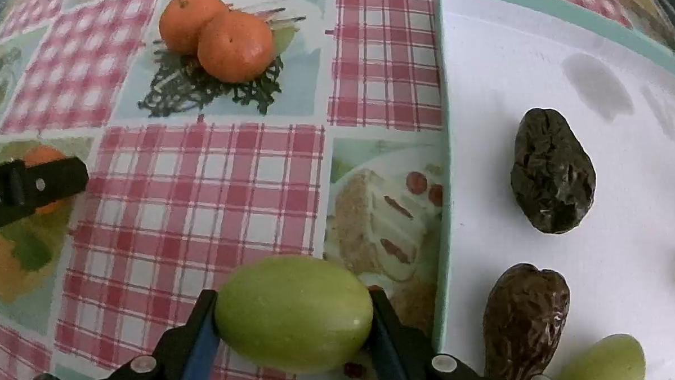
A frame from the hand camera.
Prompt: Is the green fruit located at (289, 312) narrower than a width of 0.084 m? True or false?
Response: True.

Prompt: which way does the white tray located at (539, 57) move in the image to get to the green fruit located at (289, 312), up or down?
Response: Down.

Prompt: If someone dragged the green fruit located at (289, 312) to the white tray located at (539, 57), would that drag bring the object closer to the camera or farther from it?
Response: Farther.

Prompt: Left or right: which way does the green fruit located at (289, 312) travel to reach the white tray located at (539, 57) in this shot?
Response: Right.

